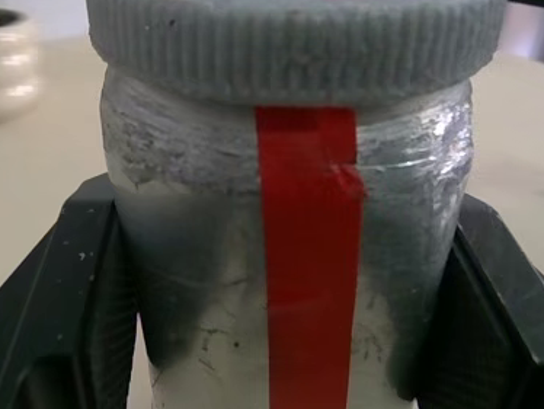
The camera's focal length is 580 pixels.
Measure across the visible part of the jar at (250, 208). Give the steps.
Physical span ≈ 4.1 cm
Edge pixels: (118, 208), (457, 208)
Span in the image = 457 - 118 = 339 px
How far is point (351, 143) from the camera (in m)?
0.058
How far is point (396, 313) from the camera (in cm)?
6.7
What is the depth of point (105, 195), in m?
0.079
